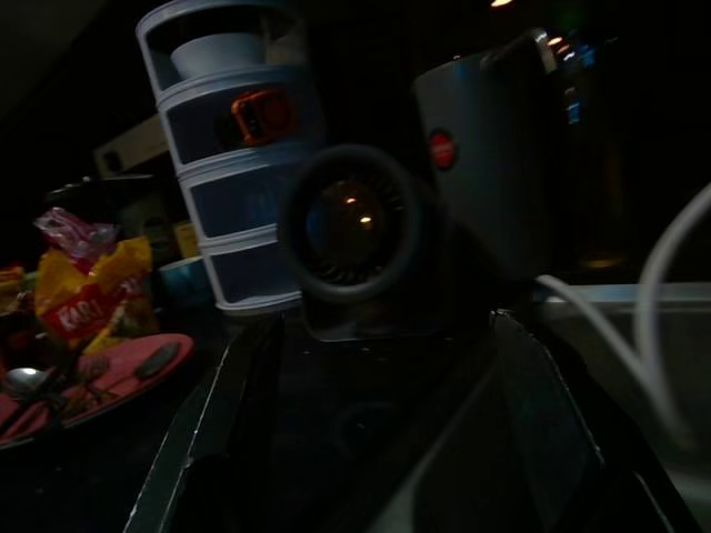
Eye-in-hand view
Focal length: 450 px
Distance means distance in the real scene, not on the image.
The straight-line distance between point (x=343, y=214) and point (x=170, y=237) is 22.9 inches.
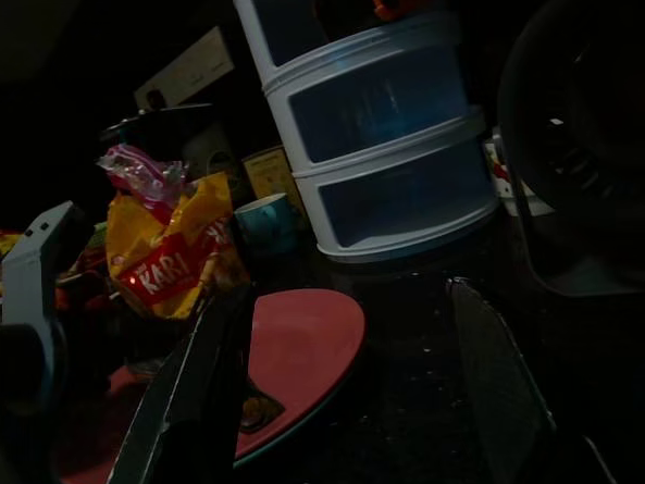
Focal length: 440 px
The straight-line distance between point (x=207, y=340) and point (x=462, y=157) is 18.5 inches.
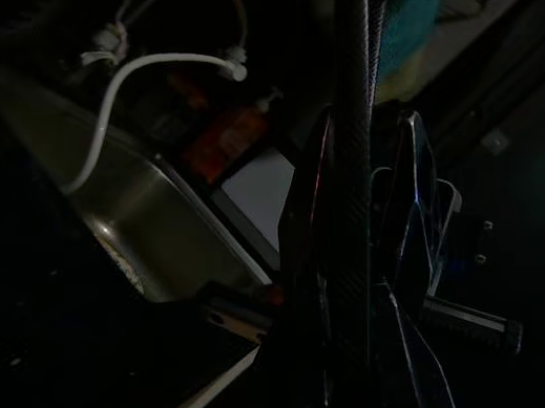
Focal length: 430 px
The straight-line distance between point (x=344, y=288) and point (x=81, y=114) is 24.6 inches.
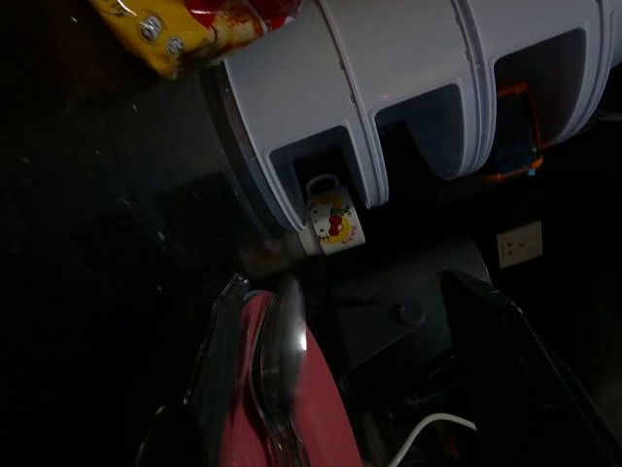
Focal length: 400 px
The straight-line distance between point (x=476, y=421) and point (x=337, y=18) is 13.4 inches.
